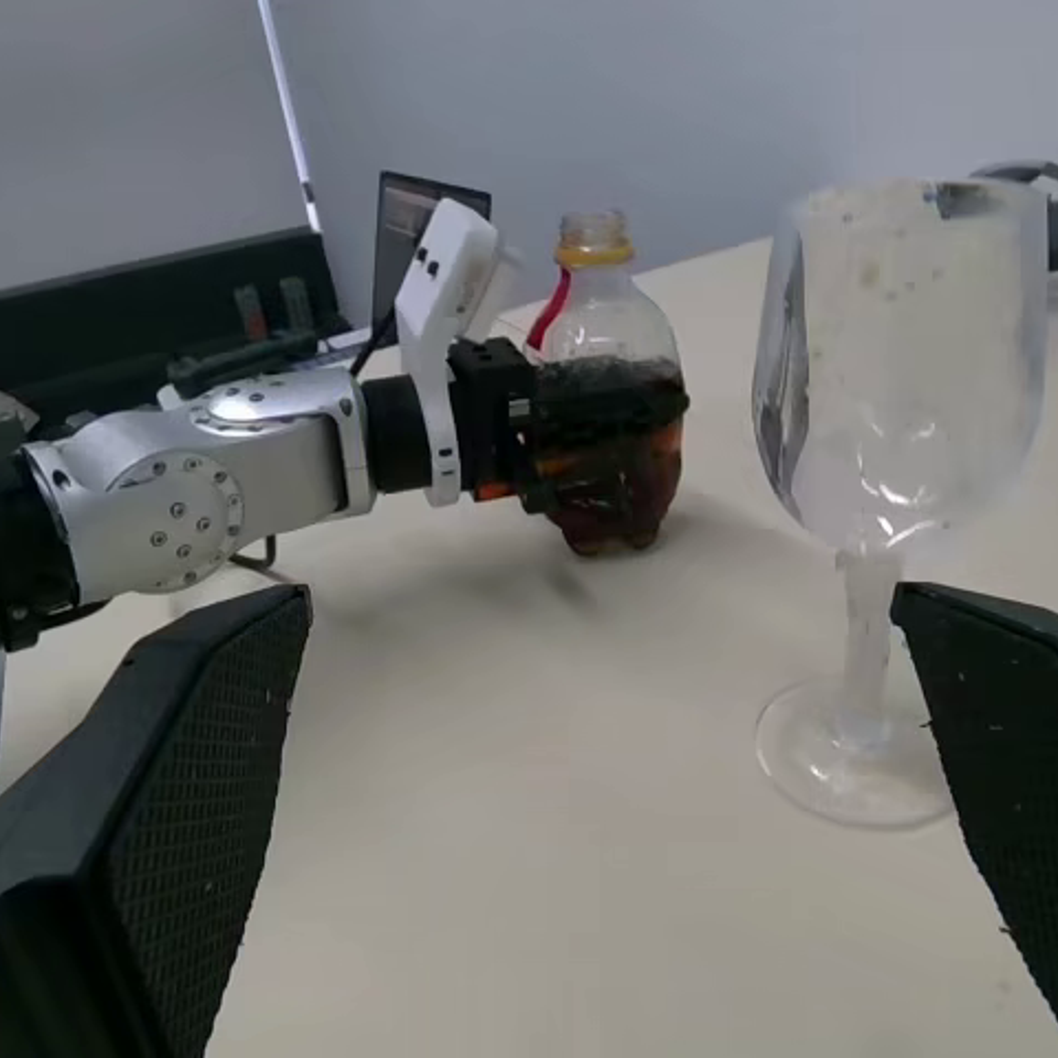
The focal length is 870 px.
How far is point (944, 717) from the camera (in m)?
0.092
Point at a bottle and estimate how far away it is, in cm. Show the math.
Position in the image: (611, 375)
Opposite edges: (596, 215), (620, 544)
Size in pixels = √((620 - 596)² + (544 - 215)²) = 330 px
Real size ≈ 15.0 cm
Depth = focal length × real size / size in pixels = 870 × 15.0 / 330 = 39.5 cm
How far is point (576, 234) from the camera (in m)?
0.381
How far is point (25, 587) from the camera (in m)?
0.298
